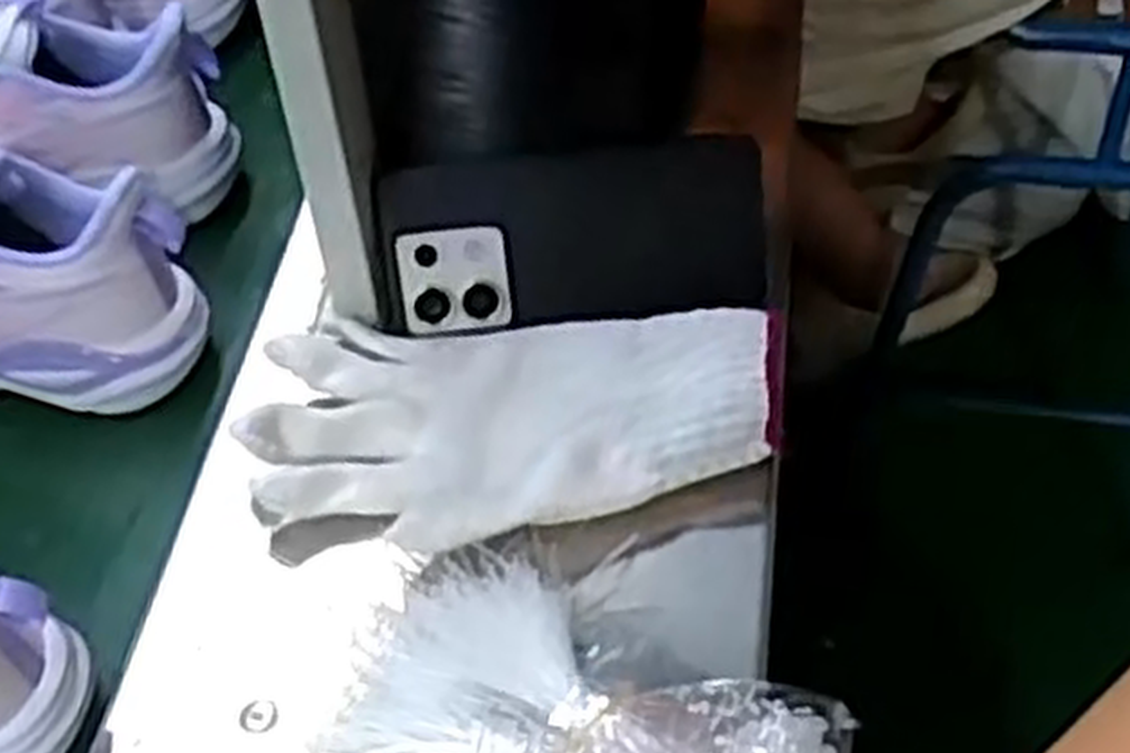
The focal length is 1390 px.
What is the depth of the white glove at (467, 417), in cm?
55.2
